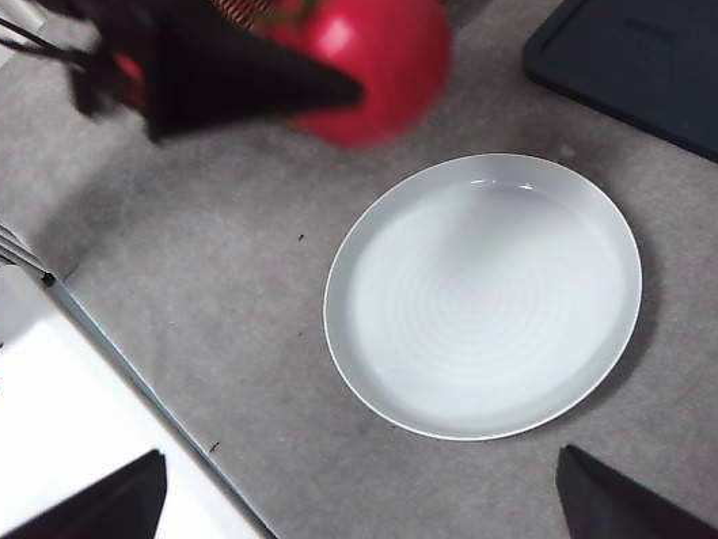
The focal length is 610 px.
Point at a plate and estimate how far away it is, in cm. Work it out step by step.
Position in the image: (365, 363)
Opposite edges: (325, 297), (642, 297)
Apparent size = 642 − 325 = 317 px
Actual size ≈ 18.6 cm
Distance = focal length × actual size ÷ apparent size = 610 × 18.6 ÷ 317 = 35.8 cm
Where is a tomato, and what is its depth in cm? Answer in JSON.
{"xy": [373, 57], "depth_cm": 23.6}
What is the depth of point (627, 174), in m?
0.37
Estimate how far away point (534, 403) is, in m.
0.33
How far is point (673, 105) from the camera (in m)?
0.38
